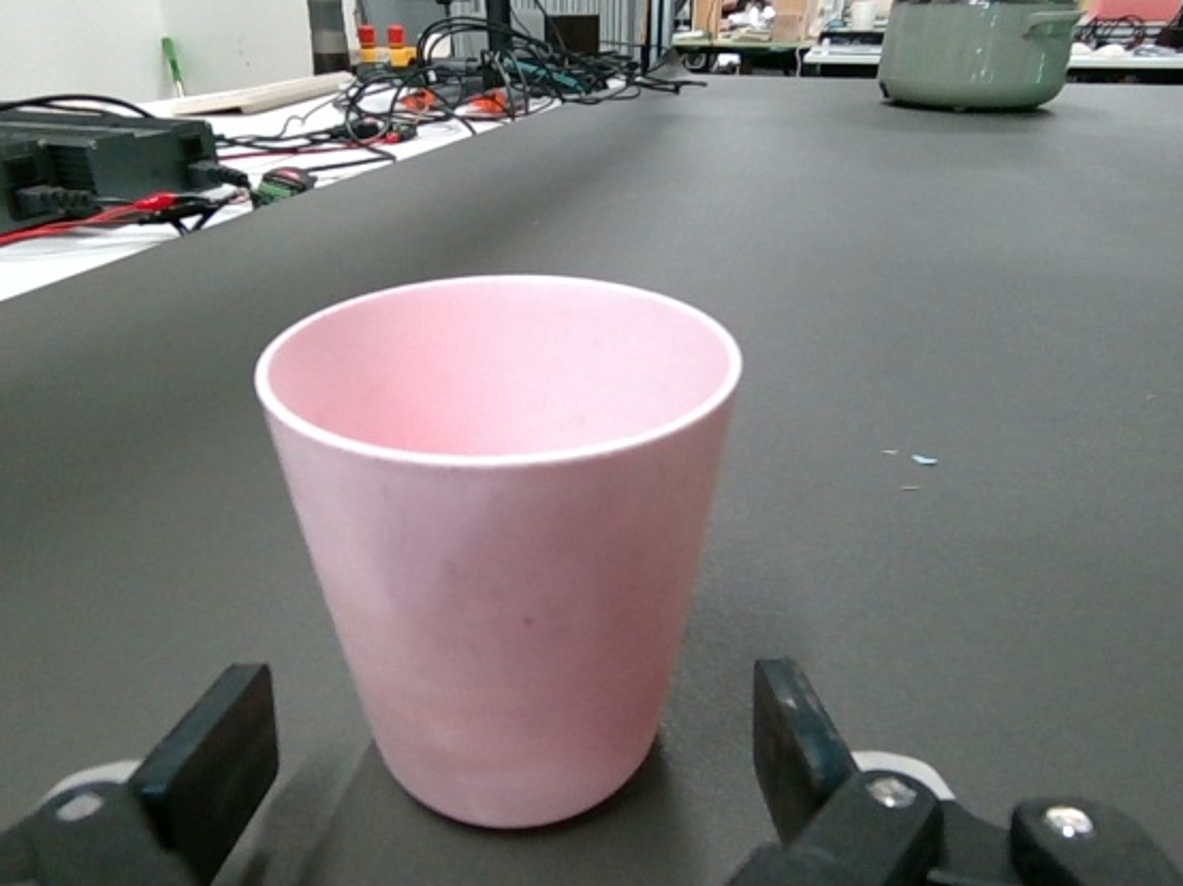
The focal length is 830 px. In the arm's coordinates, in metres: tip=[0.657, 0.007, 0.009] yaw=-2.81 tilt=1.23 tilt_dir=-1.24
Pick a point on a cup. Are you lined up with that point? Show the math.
Cup: at (494, 564)
Spot straight below the gripper: (519, 732)
Offset right in the image ≈ 0.002 m
Offset up in the image ≈ -0.034 m (measured in the arm's xy plane; from this camera angle, the point appears above the landing spot)
Image right, in the arm's axes = (cos(yaw), sin(yaw)) = (cos(-2.81), sin(-2.81)) = (-0.946, -0.326)
Image up, in the arm's axes = (-sin(yaw), cos(yaw)) = (0.326, -0.946)
Move = offset right × image right + offset up × image up = 0.002 × (-0.946, -0.326) + (-0.034) × (0.326, -0.946) = (-0.013, 0.032) m
Goal = tip + move = (0.657, 0.007) + (-0.013, 0.032) = (0.644, 0.039) m
Distance to move = √((-0.013)² + 0.032²) = 0.035 m
Lined up (within 0.02 m)? 0.035 ≥ 0.02, so no
